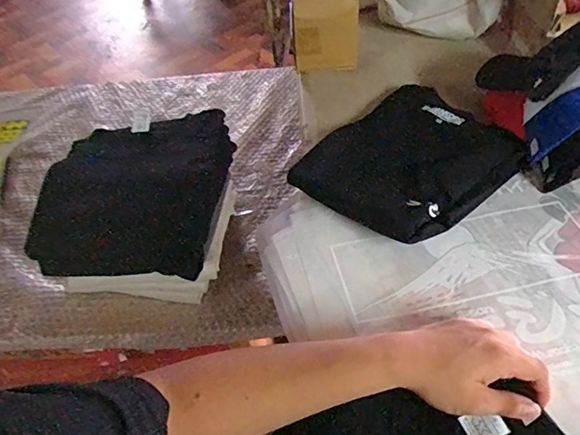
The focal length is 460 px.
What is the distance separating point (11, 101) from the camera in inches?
41.58

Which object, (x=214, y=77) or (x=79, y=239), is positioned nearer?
(x=79, y=239)

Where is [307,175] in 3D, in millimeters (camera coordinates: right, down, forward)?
(23, -56, 605)

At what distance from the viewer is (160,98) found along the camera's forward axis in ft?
3.311

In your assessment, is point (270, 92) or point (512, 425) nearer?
point (512, 425)

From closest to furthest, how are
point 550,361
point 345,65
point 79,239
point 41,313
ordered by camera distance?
point 550,361 → point 79,239 → point 41,313 → point 345,65

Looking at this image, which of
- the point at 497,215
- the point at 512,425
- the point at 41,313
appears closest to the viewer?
the point at 512,425

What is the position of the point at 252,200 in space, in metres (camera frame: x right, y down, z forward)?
(-0.062, -0.028, 0.765)

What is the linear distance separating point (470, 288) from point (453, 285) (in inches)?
0.68

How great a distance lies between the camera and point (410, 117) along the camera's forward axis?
649 mm

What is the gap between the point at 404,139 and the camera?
0.613 metres

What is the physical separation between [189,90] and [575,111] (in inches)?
29.32

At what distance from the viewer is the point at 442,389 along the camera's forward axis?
378 mm

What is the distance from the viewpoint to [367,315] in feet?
1.592

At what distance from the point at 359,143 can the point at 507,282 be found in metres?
0.248

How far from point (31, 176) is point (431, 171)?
2.375ft

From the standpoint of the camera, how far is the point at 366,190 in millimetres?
578

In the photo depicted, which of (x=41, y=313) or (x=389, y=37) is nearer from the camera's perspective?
(x=41, y=313)

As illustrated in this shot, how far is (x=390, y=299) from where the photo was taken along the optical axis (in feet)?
1.632

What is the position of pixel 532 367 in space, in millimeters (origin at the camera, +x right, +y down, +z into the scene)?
(201, 125, 382)

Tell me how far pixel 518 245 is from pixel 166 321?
0.449 m

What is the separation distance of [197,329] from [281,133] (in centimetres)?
43.1

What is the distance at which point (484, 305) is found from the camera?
487mm
